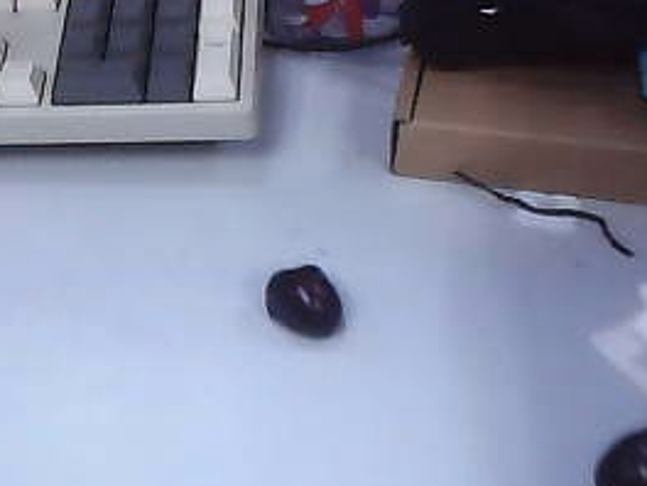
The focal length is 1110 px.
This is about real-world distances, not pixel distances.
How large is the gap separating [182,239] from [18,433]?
4.41 inches

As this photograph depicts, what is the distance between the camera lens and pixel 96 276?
1.403 ft

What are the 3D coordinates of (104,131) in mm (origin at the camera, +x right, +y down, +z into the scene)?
(-90, -46, 457)

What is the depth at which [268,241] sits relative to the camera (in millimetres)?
446

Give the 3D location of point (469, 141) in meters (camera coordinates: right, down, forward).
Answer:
(0.058, -0.041, 0.464)

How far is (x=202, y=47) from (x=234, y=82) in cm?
2.2

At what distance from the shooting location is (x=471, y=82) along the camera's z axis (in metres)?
0.483

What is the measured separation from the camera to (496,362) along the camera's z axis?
0.402 metres

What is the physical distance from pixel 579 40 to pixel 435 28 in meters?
0.057

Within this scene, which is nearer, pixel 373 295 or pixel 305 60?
pixel 373 295

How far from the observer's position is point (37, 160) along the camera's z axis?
482mm

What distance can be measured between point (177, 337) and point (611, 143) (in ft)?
0.614

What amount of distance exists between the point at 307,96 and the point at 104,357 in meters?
0.180

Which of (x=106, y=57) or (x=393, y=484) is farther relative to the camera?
(x=106, y=57)

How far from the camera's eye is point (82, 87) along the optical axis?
1.494 feet

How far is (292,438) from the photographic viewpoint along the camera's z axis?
0.372m

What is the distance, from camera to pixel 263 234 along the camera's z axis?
0.449 metres

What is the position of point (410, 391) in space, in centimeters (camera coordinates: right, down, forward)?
(3.0, 5.1, 38.9)

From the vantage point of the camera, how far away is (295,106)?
0.516m

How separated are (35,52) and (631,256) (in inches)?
10.07
